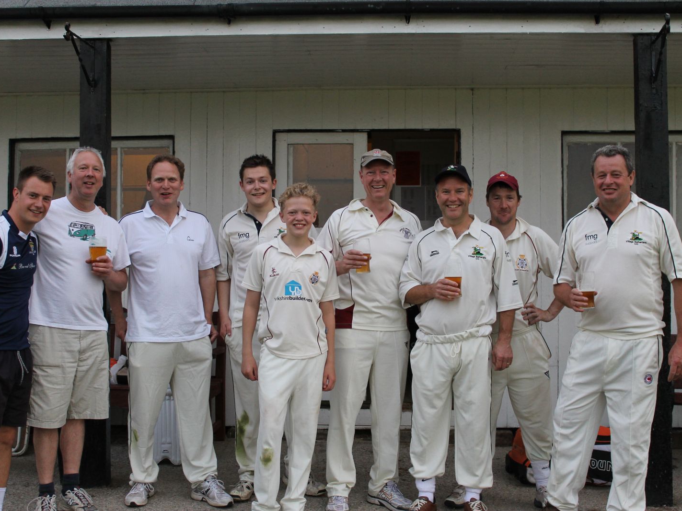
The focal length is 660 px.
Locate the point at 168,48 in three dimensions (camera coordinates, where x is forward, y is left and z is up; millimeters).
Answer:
(4395, 1160, 1399)

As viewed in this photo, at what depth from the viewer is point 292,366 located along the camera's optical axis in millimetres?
3436

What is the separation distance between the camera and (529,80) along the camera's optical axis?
526 centimetres

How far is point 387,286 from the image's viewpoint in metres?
3.75

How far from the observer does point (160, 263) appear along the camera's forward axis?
3767 millimetres

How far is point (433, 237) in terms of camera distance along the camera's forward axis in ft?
12.2

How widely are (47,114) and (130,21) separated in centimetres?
198

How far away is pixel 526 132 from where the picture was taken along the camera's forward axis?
545cm

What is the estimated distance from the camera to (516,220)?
158 inches

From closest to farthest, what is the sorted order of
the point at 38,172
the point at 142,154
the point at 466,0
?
the point at 38,172 < the point at 466,0 < the point at 142,154

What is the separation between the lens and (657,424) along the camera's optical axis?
3796 mm

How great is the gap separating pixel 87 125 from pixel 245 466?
2330 millimetres

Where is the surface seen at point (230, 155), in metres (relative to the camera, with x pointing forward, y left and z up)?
(5.51, 0.93, 0.84)

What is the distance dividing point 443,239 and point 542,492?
1.58m

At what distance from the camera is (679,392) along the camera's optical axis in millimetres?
5000

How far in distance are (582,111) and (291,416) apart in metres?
3.59

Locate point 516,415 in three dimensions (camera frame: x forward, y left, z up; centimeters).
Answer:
(391, -104, -95)

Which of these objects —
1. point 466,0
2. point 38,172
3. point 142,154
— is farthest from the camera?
point 142,154

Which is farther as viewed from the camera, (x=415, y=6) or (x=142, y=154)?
(x=142, y=154)

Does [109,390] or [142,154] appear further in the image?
[142,154]

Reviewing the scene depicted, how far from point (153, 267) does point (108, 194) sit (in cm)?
71

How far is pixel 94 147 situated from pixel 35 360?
140 cm

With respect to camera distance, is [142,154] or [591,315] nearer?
[591,315]
